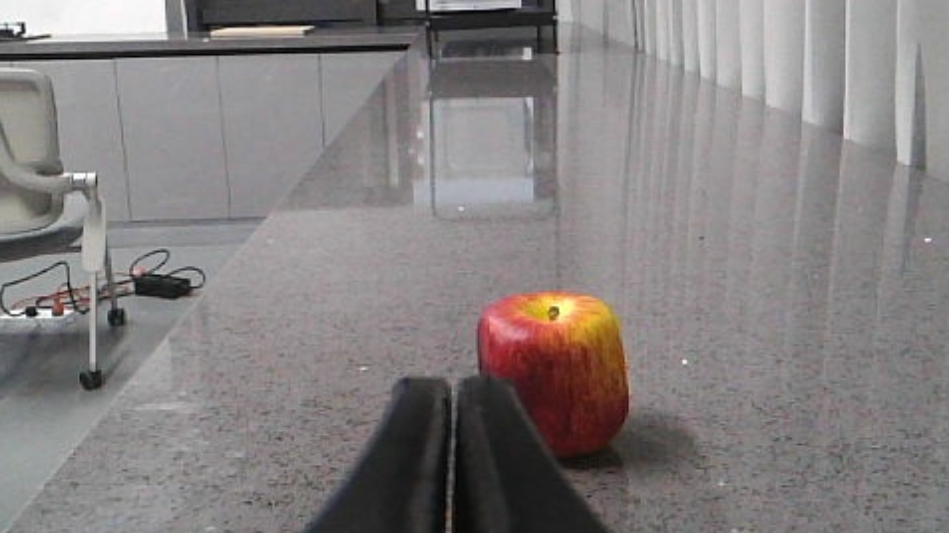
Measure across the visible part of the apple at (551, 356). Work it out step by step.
Actual size ≈ 7.7 cm
Edge pixels: (545, 291), (562, 459)
Size in pixels = √((562 - 545)² + (459 - 291)²) = 169 px
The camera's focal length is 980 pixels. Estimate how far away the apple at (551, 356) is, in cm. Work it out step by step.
Distance from the camera = focal length × actual size / size in pixels = 980 × 7.7 / 169 = 44.7 cm
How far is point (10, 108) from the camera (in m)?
2.50
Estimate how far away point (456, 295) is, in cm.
67.4
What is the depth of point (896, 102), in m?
1.08
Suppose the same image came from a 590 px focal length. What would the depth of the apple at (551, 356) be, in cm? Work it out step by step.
Distance from the camera = focal length × actual size / size in pixels = 590 × 7.7 / 169 = 26.9 cm
